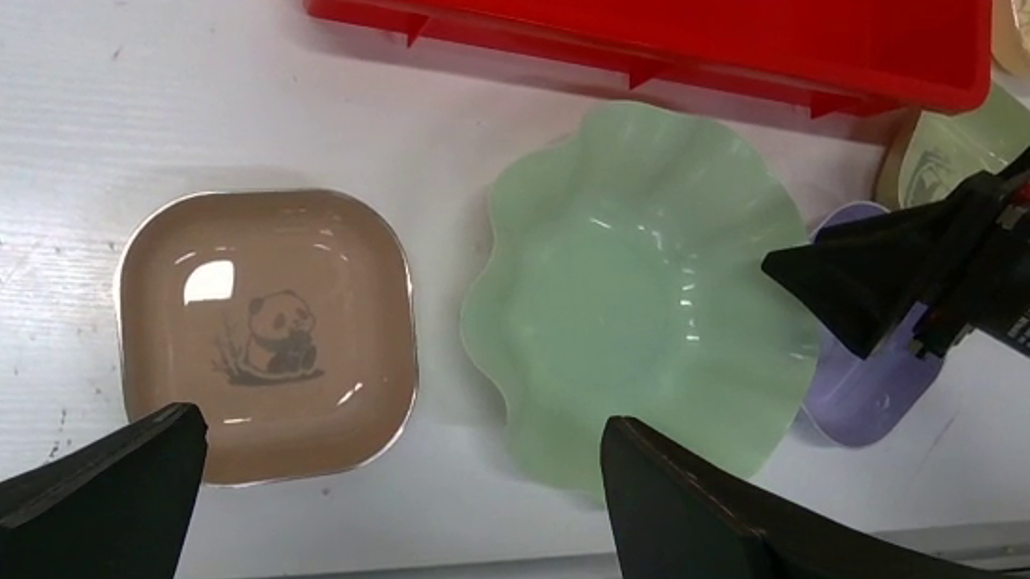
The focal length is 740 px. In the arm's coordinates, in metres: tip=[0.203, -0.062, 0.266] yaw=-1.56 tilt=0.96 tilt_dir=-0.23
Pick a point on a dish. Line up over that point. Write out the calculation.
Dish: pixel (264, 307)
Where the gripper would land: (262, 390)
Gap right in the picture ≈ 0.000 m
Gap up in the picture ≈ 0.044 m
Picture right, in the arm's axes = (cos(yaw), sin(yaw)) = (cos(-1.56), sin(-1.56)) = (0.011, -1.000)
Picture up, in the arm's axes = (-sin(yaw), cos(yaw)) = (1.000, 0.011)
Move = gap right · picture right + gap up · picture up = 0.000 · (0.011, -1.000) + 0.044 · (1.000, 0.011) = (0.044, 0.000) m
Target = tip + move = (0.203, -0.062) + (0.044, 0.000) = (0.247, -0.062) m
Distance to move = √(0.044² + 0.000²) = 0.044 m
Lined up before moving (within 0.02 m)? 0.044 ≥ 0.02, so no
